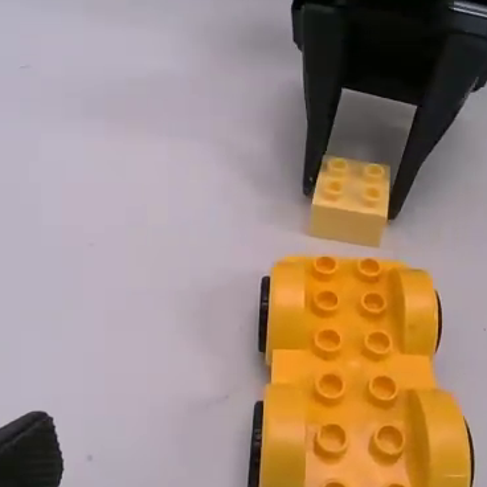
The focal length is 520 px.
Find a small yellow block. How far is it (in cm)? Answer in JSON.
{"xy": [350, 209], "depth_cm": 21.7}
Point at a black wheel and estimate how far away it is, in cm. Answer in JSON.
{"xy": [258, 405], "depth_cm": 15.1}
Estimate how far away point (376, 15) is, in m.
0.220
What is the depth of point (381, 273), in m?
0.188
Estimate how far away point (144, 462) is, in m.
0.157
